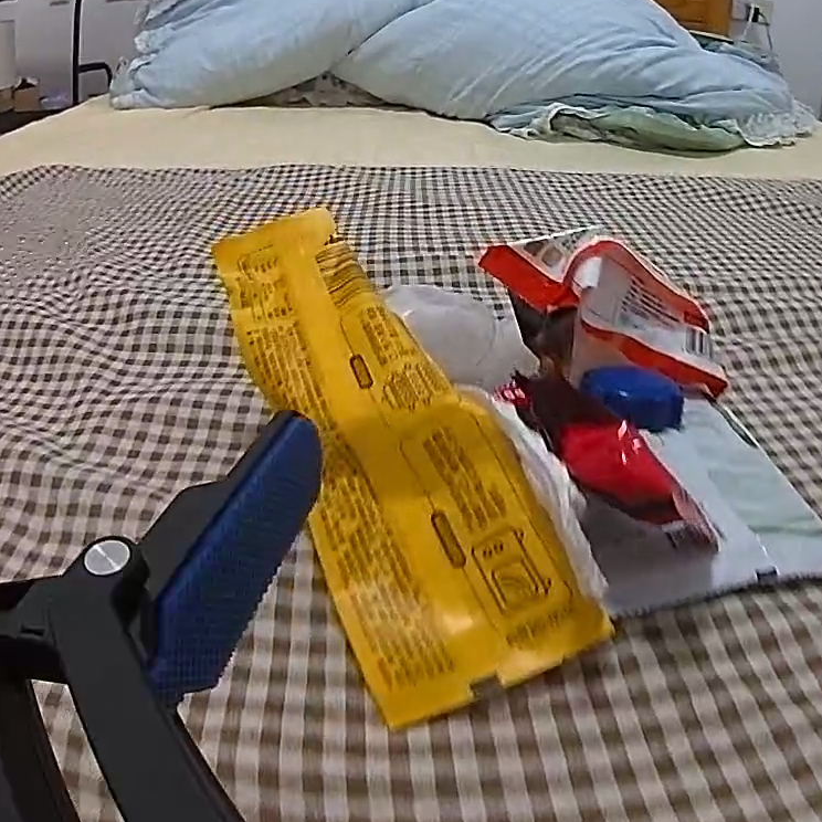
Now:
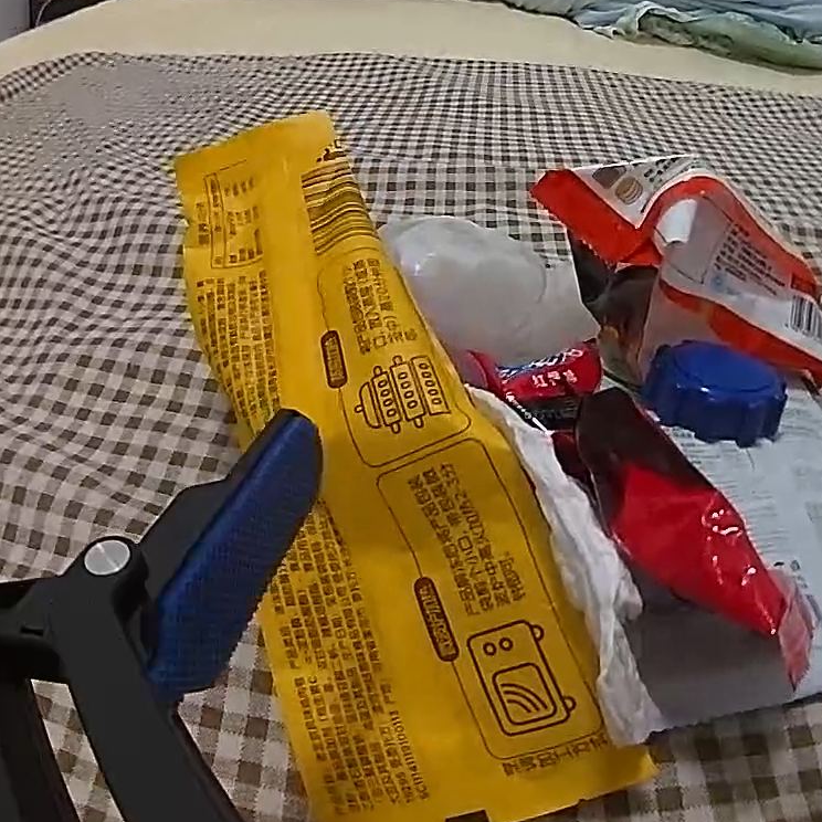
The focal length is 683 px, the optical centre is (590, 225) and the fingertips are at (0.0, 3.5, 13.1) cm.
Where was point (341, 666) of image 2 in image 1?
[383, 582]
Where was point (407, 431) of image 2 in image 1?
[419, 409]
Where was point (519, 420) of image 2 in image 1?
[494, 398]
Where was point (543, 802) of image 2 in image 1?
[537, 663]
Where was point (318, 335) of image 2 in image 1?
[347, 358]
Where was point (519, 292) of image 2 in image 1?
[476, 337]
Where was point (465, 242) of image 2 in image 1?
[432, 301]
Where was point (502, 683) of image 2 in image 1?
[498, 576]
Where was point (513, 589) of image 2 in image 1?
[499, 508]
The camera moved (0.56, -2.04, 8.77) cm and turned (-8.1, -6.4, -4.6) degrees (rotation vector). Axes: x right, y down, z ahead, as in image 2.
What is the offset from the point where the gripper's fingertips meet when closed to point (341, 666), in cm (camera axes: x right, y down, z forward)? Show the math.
In image 1: (383, 582)
Lens distortion: too large to triangulate
Depth ≈ 12.8 cm
Right of the camera ≈ -5.8 cm
Down from the camera ≈ 10.4 cm
From the fingertips = (right, down, depth) - fingertips = (-5.8, 10.4, 12.8) - (0.0, 3.5, 13.1) = (-5.8, 6.9, -0.3) cm
Between the fingers? no
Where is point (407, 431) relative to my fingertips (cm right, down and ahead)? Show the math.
In image 1: (419, 409)
Lens distortion: small
With the camera's turn undone = (419, 409) rotated by (8.1, 6.4, 4.6) degrees = (492, 295)
Parallax in y = 295 - 431 = -136 px
Pixels from centre = 295 - 225 = 70 px
Depth = (focal length · move down - pixels from centre · move ahead) / parallax = (683 · (-2.04) - 70 · 8.77) / (-136) = (-1393.32 - 613.9) / (-136) = -2007.22 / (-136) = 14.8 cm
Right of the camera ≈ -4.2 cm
Down from the camera ≈ 4.7 cm
From the fingertips = (right, down, depth) - fingertips = (-4.2, 4.7, 14.8) - (0.0, 3.5, 13.1) = (-4.2, 1.2, 1.7) cm
Between the fingers? maybe
